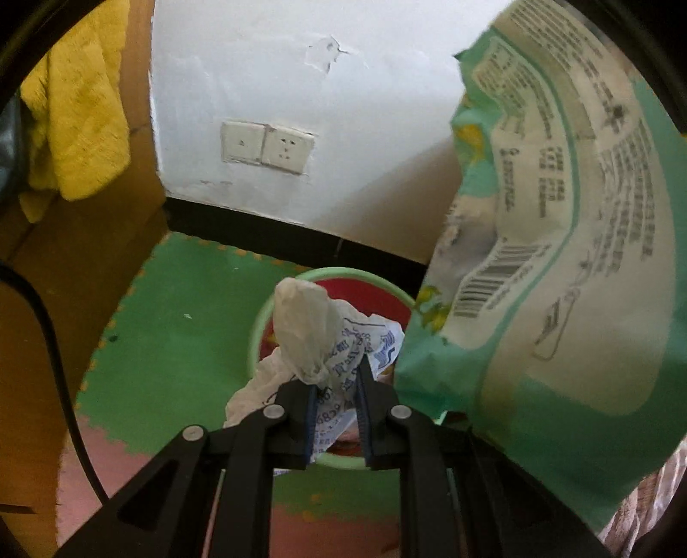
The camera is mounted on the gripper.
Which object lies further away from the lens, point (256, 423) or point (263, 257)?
point (263, 257)

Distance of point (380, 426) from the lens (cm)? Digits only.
7.8

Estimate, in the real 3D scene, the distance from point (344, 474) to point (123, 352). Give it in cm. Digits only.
52.8

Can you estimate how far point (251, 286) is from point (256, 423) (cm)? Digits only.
53.0

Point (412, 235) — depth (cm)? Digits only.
54.2

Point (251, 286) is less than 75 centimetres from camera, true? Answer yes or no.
Yes.

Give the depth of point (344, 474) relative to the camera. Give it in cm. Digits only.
40.9

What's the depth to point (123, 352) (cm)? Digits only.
42.8

